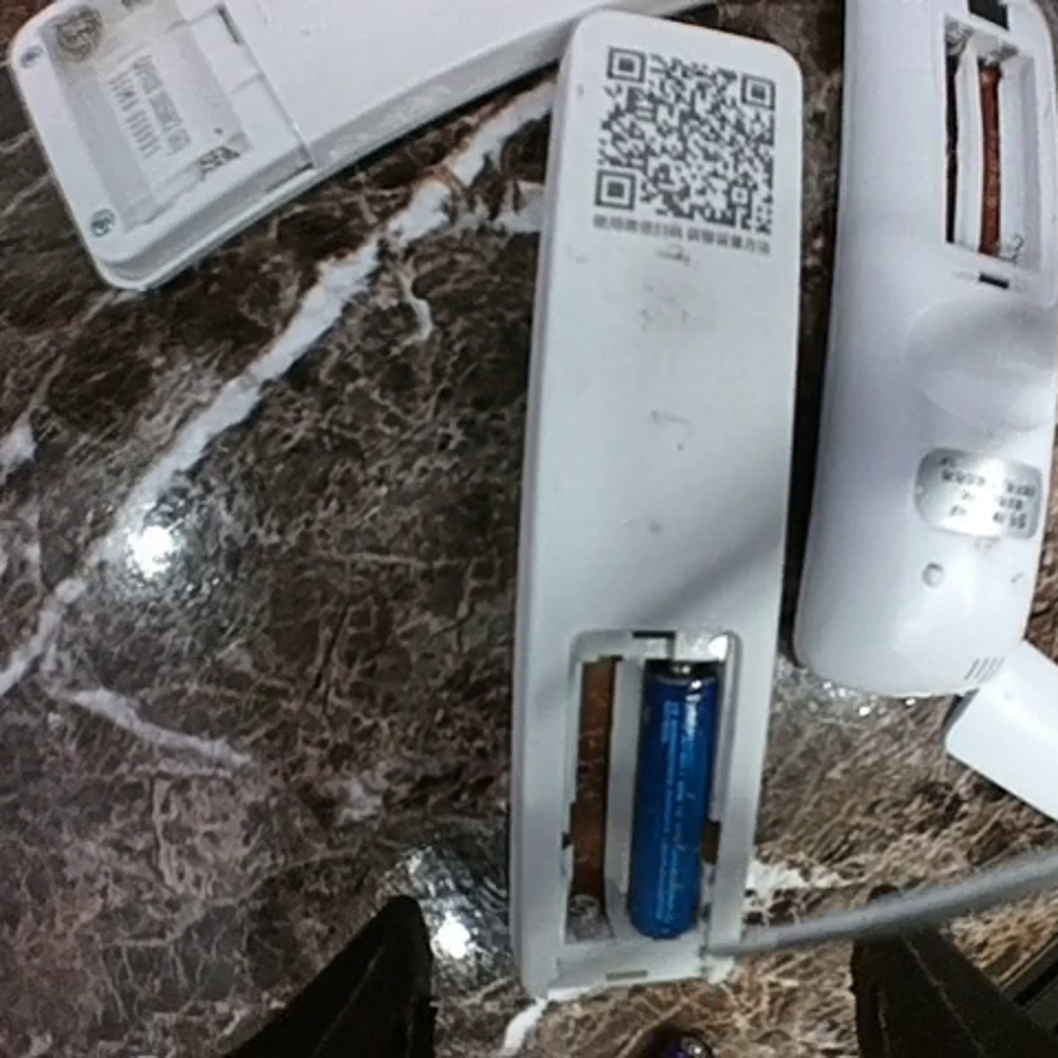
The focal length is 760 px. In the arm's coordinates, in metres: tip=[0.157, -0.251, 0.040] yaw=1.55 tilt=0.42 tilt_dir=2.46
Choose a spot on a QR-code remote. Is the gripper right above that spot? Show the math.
QR-code remote: pixel (686, 126)
Where the gripper would land: (619, 882)
Error right in the picture: about 0.011 m
Error up in the picture: about 0.109 m
Picture right, in the arm's axes = (cos(yaw), sin(yaw)) = (cos(1.55), sin(1.55)) = (0.021, 1.000)
Picture up, in the arm's axes = (-sin(yaw), cos(yaw)) = (-1.000, 0.021)
Move = error right * picture right + error up * picture up = 0.011 * (0.021, 1.000) + 0.109 * (-1.000, 0.021) = (-0.109, 0.013) m
New position = tip + move = (0.157, -0.251) + (-0.109, 0.013) = (0.048, -0.238) m
Length of the move = sqrt((-0.109)^2 + 0.013^2) = 0.110 m
Lined up (within 0.02 m)? 0.110 >= 0.02, so no
